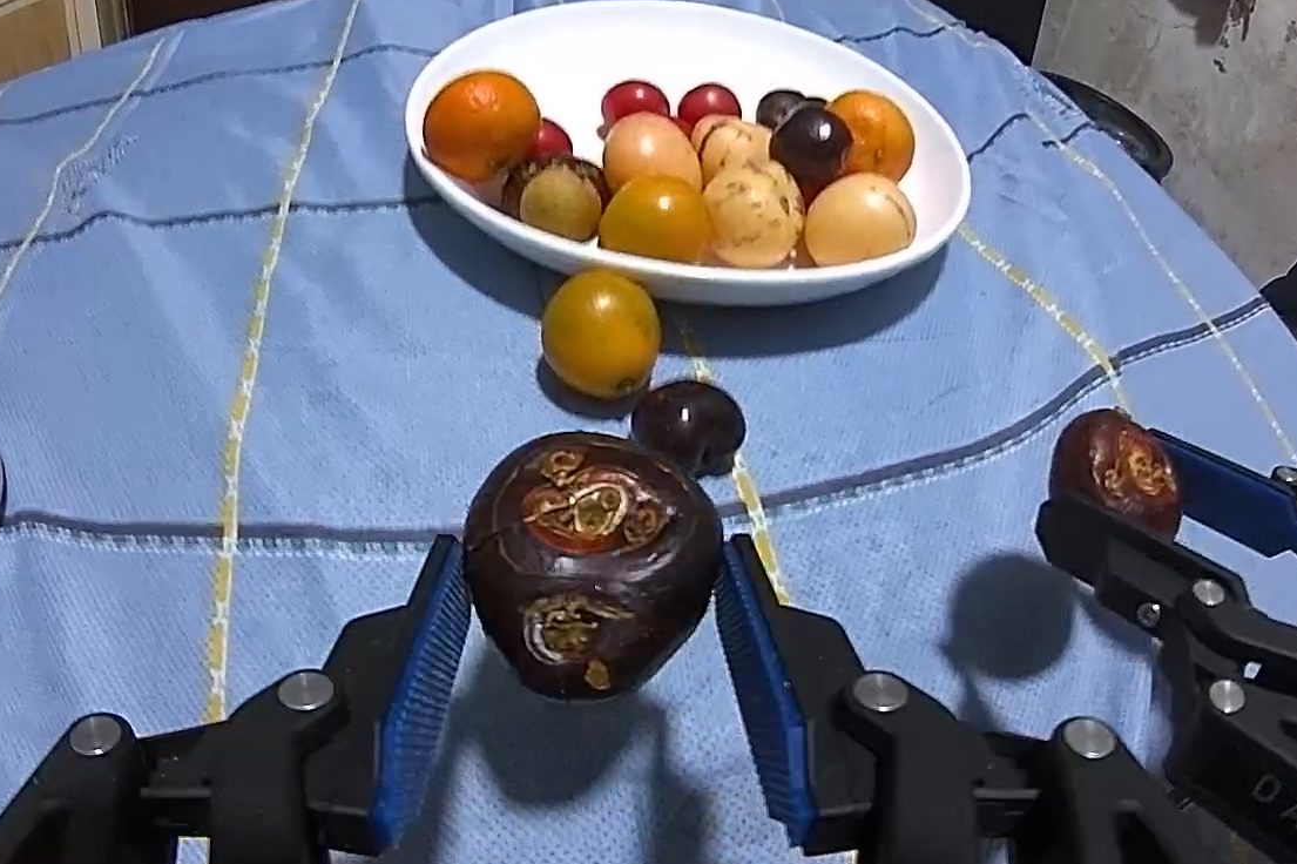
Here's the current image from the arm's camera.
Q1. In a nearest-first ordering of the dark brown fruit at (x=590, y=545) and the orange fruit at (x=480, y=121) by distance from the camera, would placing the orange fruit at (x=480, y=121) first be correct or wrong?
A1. wrong

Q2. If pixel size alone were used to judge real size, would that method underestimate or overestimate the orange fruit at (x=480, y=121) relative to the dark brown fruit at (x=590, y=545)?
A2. underestimate

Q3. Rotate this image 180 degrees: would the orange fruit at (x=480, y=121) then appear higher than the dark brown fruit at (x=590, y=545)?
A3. no

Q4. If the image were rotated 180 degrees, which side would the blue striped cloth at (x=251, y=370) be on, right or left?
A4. right

